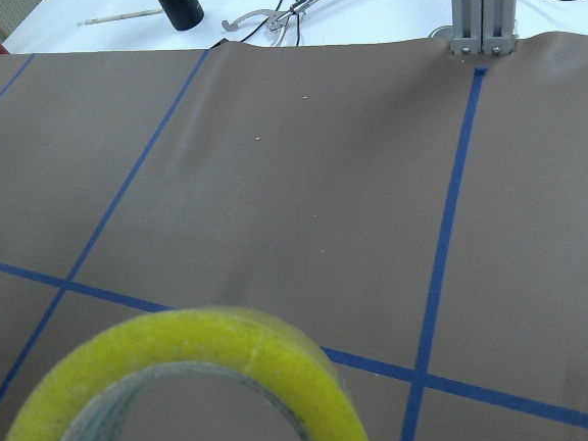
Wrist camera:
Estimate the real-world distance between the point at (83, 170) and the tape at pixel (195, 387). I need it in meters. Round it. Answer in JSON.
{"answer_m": 0.37}
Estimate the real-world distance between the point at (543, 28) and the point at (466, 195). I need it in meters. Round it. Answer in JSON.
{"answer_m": 0.38}
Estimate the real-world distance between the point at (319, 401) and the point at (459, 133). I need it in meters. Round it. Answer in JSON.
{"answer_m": 0.42}
